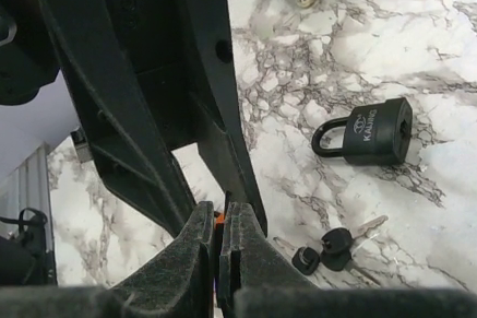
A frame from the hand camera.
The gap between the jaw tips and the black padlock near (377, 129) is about 23.4 cm.
